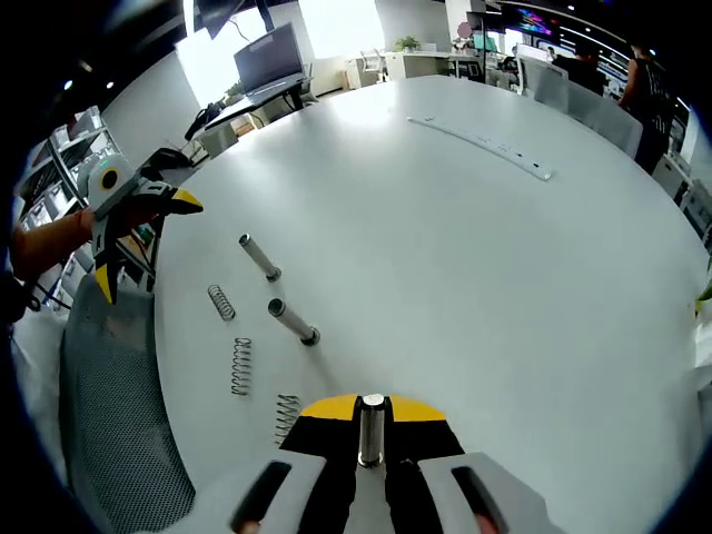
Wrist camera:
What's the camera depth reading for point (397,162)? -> 12.0 inches.
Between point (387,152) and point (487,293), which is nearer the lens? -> Point (487,293).
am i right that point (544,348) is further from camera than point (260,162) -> No.
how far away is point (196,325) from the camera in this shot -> 8.6 inches.
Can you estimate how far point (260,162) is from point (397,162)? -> 11.5 inches.
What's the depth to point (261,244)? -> 10.4 inches.
